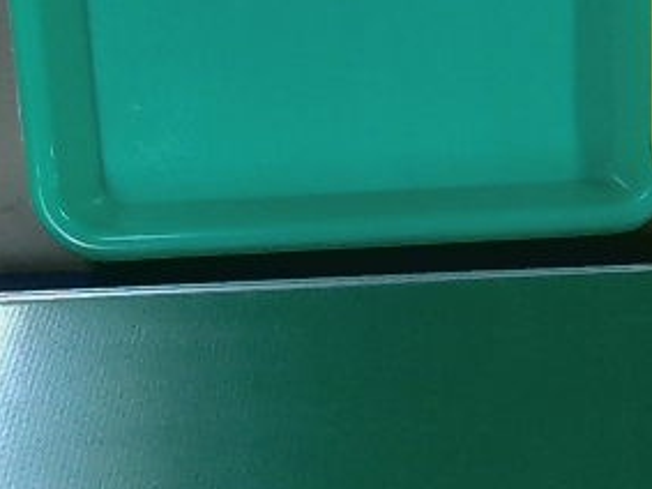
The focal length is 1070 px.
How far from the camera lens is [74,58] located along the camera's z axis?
0.435 meters

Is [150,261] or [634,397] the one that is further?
[150,261]

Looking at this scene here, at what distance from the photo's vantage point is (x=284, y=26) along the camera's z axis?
435 millimetres

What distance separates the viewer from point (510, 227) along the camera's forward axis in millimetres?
410

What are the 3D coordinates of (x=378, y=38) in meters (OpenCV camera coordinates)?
(0.021, -0.082, 0.433)

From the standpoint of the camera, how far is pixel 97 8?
44.0 centimetres

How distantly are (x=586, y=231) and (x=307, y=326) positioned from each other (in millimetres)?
117

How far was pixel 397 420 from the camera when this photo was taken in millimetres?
375

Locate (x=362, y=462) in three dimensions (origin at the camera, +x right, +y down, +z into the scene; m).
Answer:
(0.013, 0.077, 0.377)

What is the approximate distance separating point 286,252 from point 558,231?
4.27 inches

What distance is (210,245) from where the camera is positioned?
0.419m

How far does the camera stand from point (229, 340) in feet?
1.237

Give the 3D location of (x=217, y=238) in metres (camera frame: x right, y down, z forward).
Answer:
(-0.041, -0.002, 0.418)

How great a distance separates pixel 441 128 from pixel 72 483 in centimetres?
19.5

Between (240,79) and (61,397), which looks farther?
(240,79)

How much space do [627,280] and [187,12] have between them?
0.202 meters

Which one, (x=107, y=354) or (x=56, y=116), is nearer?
(x=107, y=354)

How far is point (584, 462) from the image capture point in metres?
0.371

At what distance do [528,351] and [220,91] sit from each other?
16.4 cm

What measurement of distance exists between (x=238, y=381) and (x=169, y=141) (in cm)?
11.3

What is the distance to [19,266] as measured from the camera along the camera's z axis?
453 millimetres
